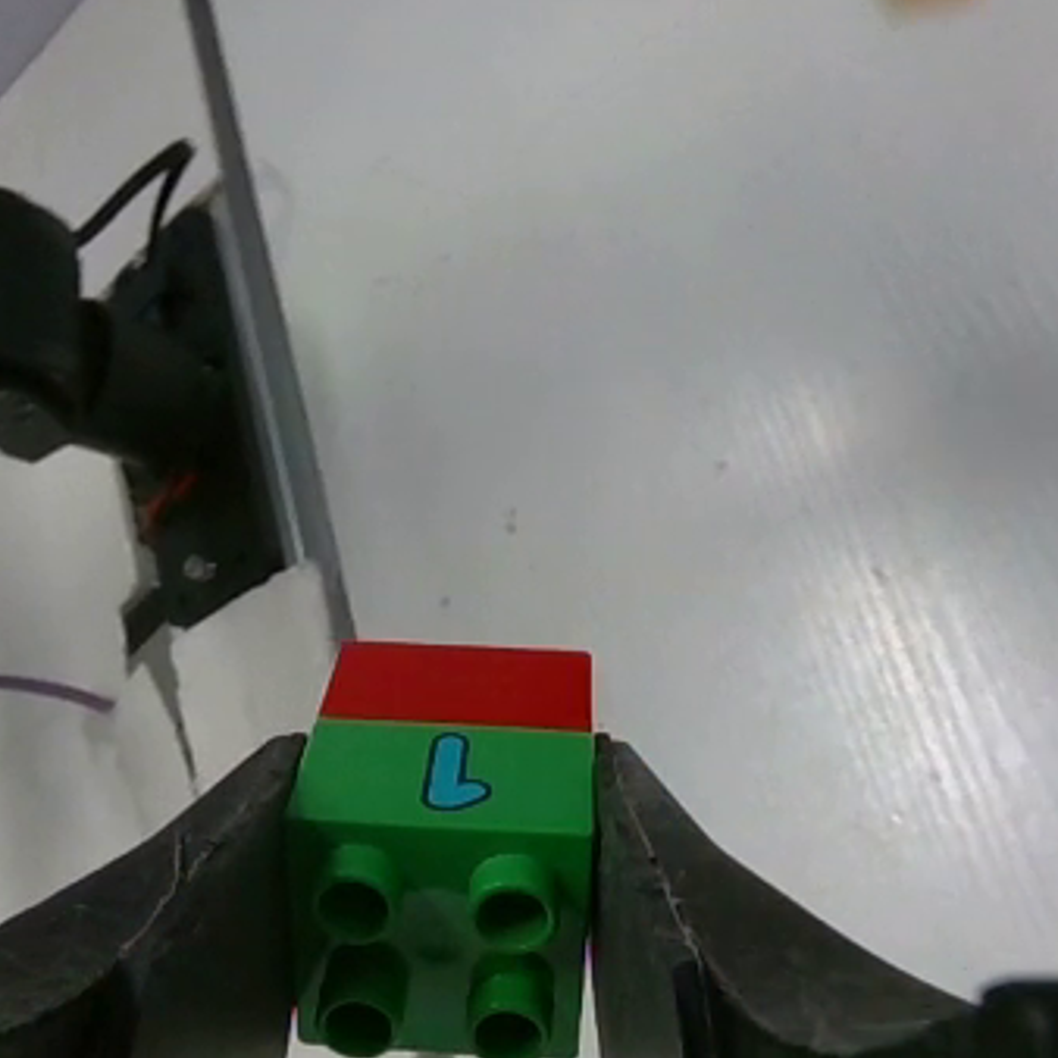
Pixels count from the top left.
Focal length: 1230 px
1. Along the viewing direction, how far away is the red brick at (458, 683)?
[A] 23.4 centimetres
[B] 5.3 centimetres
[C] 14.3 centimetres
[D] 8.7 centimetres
C
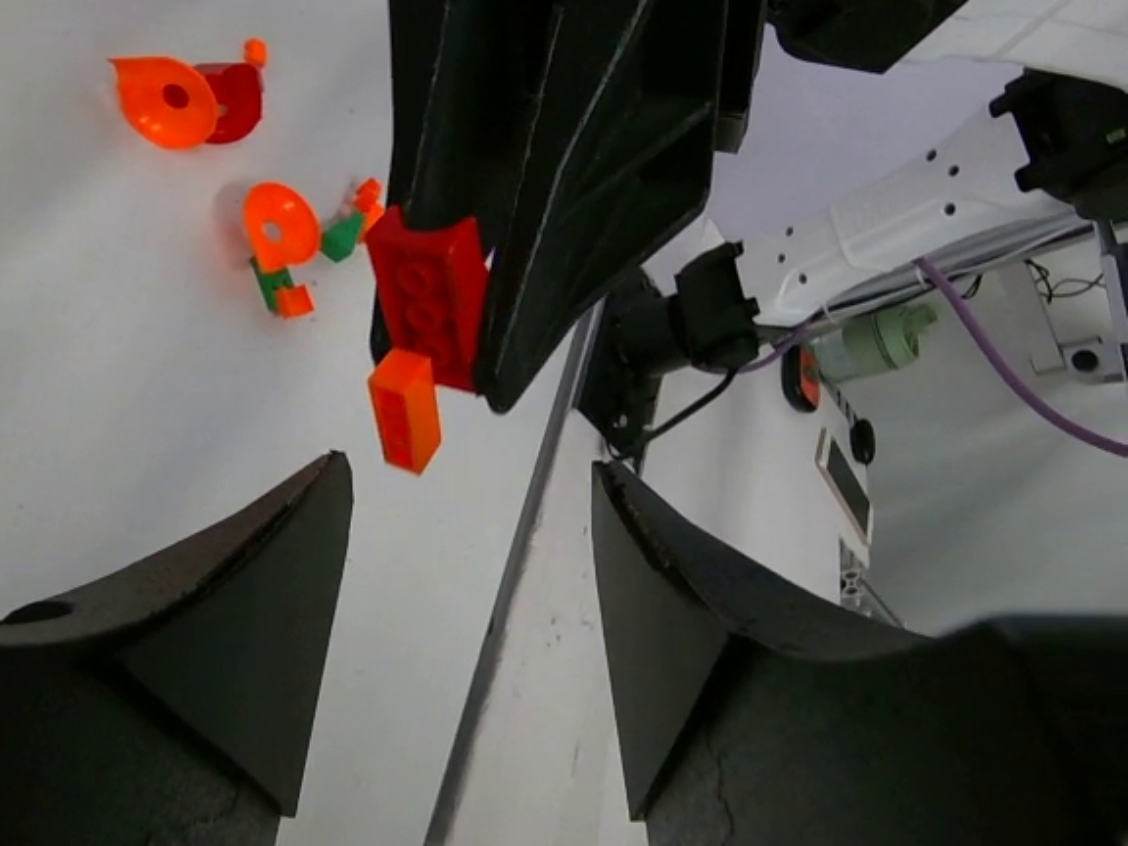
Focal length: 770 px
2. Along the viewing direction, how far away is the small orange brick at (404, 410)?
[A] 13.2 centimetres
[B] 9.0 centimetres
A
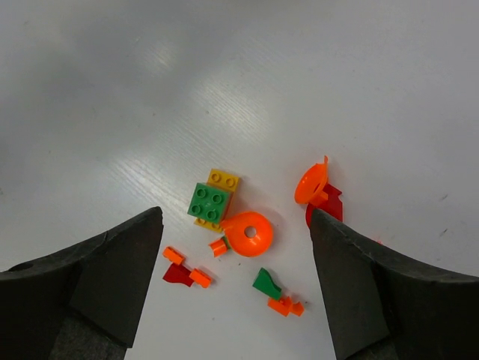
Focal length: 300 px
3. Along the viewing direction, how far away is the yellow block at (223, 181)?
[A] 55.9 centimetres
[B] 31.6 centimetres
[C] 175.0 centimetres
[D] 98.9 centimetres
B
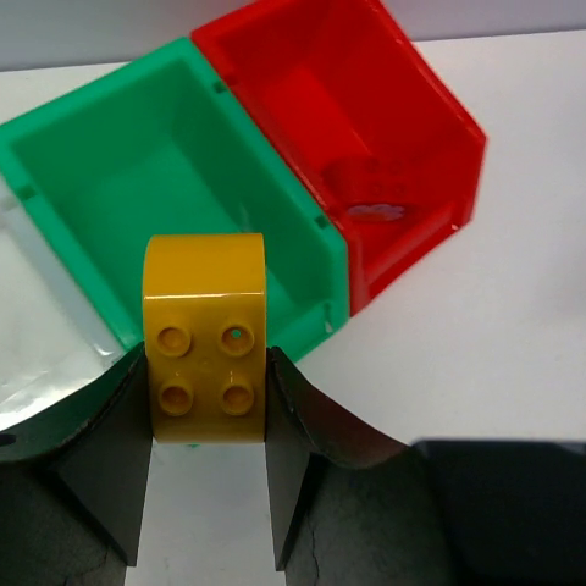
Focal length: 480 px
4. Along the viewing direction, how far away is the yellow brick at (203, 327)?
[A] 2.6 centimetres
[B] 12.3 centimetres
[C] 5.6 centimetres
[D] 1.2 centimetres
B
